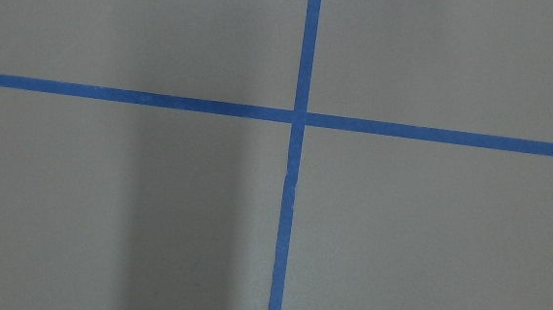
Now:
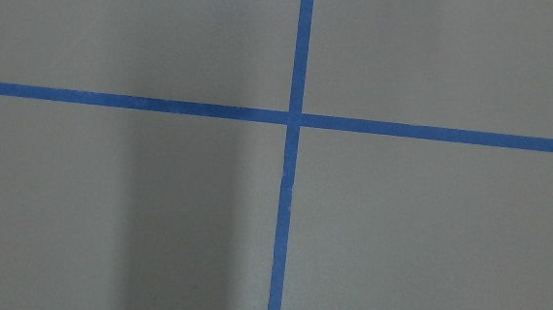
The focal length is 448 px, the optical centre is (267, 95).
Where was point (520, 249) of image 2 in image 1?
[523, 253]
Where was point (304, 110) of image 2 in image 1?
[309, 109]
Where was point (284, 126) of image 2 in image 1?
[289, 125]
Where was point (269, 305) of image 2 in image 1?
[269, 304]
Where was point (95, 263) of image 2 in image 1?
[97, 258]
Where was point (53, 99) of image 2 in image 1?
[59, 92]
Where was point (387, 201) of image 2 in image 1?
[390, 202]
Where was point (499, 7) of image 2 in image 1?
[506, 10]
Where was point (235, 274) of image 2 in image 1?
[236, 272]
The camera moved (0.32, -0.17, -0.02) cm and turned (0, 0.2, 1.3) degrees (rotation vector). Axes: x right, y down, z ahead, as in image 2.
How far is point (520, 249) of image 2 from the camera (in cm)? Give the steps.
Match in image 1: (523, 253)
Lens distortion: small
Corrected for the turn = (523, 253) rotated by (0, -0.2, -1.3) degrees = (524, 247)
Shift in x = 524 - 520 = 4 px, too small to triangulate
Estimated depth ≈ 33.6 cm
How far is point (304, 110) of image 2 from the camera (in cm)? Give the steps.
Match in image 1: (309, 109)
Lens distortion: small
Corrected for the turn = (309, 109) rotated by (0, -0.2, -1.3) degrees = (308, 108)
Shift in x = 308 - 304 = 4 px, too small to triangulate
Estimated depth ≈ 34.5 cm
